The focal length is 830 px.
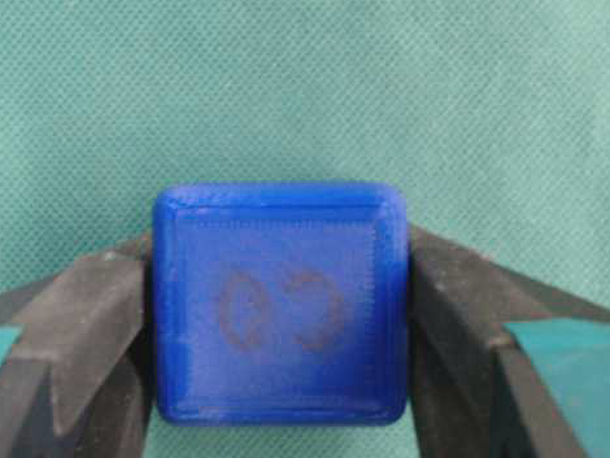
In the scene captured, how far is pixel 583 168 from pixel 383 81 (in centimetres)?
4.5

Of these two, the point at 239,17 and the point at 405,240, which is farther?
the point at 239,17

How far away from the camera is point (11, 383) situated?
9.0 centimetres

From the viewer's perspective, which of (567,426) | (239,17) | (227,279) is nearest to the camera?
(567,426)

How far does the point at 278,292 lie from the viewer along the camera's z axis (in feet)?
0.433

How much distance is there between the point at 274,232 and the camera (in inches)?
5.17

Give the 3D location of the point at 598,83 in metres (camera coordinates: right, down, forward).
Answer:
(0.060, -0.030, 0.170)

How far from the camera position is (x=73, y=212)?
0.167m

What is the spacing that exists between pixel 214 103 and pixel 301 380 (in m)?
0.063

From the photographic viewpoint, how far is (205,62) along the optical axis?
166mm

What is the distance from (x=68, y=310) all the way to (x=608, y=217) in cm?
11.3

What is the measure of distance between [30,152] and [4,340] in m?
0.078

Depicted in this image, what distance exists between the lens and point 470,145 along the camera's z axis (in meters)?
0.170

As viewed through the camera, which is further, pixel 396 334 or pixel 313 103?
pixel 313 103

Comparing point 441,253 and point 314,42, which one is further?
point 314,42

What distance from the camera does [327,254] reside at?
0.132 meters

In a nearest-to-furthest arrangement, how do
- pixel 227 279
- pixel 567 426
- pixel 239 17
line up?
pixel 567 426 → pixel 227 279 → pixel 239 17

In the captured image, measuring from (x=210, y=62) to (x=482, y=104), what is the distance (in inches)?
2.19

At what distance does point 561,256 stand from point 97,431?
0.099 metres

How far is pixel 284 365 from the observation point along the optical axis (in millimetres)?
133

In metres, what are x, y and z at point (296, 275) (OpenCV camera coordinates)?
(-0.001, 0.007, 0.132)

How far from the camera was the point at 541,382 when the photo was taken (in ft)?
0.309

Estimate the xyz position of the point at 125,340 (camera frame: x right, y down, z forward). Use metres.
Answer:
(-0.028, 0.017, 0.127)
